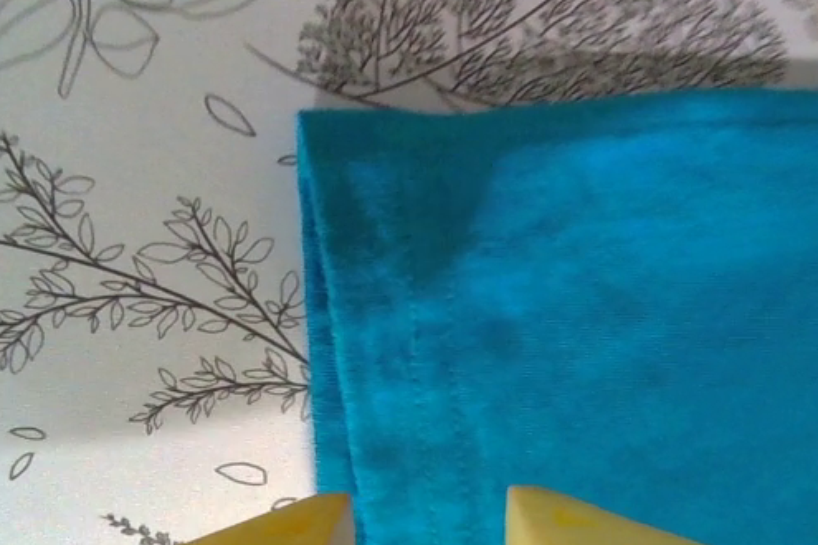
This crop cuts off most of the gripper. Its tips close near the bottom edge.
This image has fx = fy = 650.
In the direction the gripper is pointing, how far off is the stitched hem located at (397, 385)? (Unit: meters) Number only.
0.024

